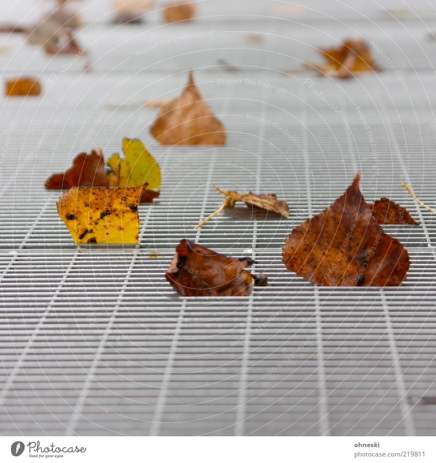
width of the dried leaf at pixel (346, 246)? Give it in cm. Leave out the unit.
4.9

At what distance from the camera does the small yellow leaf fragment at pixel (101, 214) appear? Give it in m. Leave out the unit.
0.452

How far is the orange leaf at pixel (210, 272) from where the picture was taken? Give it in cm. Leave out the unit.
41.8

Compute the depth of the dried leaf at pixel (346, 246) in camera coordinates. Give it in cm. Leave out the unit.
42.1

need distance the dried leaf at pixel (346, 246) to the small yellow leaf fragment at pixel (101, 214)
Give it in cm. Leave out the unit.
10.7

